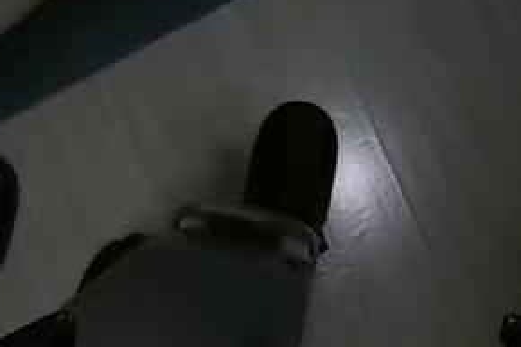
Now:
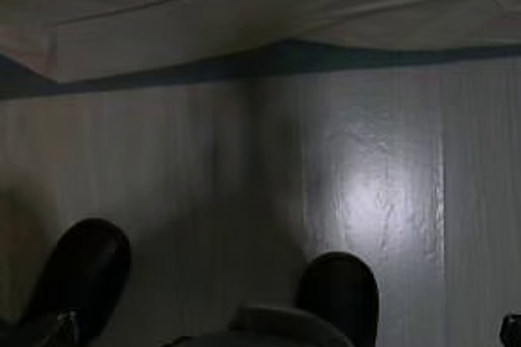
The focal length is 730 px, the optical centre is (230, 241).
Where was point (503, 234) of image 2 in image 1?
[381, 60]
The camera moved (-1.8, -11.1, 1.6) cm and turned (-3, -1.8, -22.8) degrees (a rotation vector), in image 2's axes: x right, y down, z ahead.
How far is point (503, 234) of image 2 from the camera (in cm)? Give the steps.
Same point in image 1: (381, 60)
Lens distortion: small
With the camera's turn undone = (381, 60) rotated by (3, 1.8, 22.8) degrees = (474, 97)
Disparity in y = 97 - 234 = -137 px
Pixels from centre = 97 - 241 = -144 px
Depth = (focal length * move down - pixels from centre * move ahead) / disparity = (730 * (-11.1) - (-144) * 1.6) / (-137) = (-8103 - (-230.4)) / (-137) = -7872.6 / (-137) = 57.5 cm
